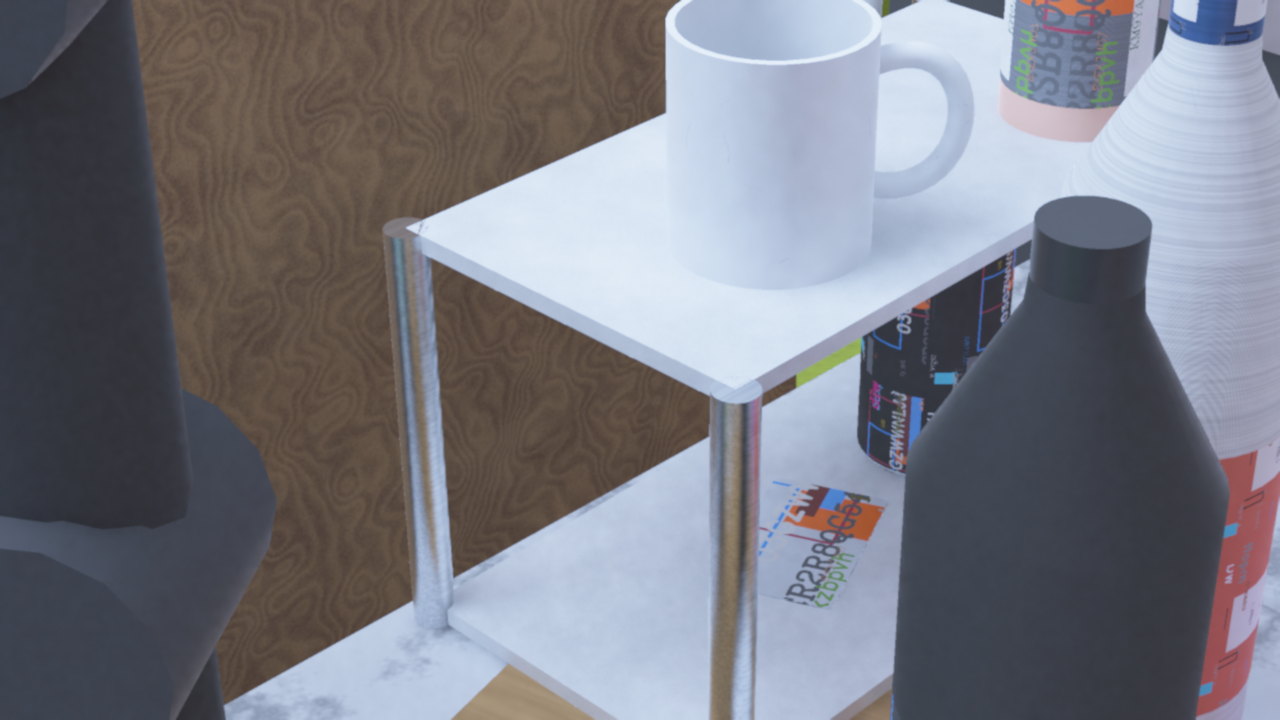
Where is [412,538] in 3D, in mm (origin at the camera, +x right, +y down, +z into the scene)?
(-94, 74, 902)

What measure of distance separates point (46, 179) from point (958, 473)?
0.247 m

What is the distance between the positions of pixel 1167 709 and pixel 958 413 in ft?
0.333

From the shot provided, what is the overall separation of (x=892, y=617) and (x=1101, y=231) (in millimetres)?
383

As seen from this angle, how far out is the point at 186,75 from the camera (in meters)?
1.003

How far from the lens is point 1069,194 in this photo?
742mm

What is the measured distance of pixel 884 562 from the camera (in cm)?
94.7

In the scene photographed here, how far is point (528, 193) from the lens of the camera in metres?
0.859

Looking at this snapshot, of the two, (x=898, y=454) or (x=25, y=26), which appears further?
(x=898, y=454)

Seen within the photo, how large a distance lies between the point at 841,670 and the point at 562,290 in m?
0.208

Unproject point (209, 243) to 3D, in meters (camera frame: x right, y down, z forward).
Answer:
(-0.206, -0.056, 1.048)

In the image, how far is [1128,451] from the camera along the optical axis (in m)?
0.564

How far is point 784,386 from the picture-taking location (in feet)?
4.690

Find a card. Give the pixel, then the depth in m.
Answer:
(812,540), 0.960 m

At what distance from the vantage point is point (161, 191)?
101.7 centimetres

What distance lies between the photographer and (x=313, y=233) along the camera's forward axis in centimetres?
109.2

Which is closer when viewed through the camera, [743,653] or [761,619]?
[743,653]

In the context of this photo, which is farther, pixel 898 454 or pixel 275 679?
pixel 898 454
